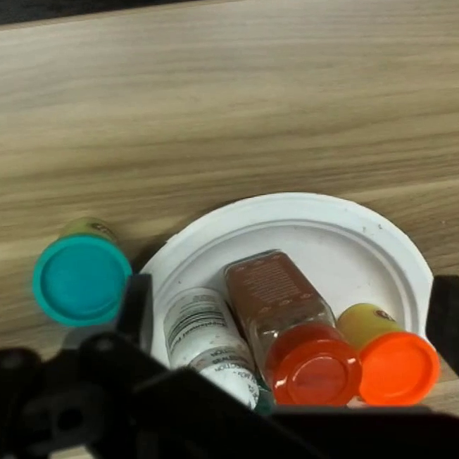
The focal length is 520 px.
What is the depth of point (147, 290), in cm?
14.4
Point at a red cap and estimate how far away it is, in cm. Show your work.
Position in the image: (313, 367)
Edges: (266, 364), (359, 364)
Span in pixels = 359 - 266 = 93 px
True span ≈ 4.2 cm
Distance from the camera = focal length · true span / span in pixels = 520 · 4.2 / 93 = 23.5 cm
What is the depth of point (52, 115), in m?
0.29
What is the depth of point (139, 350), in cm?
11.5
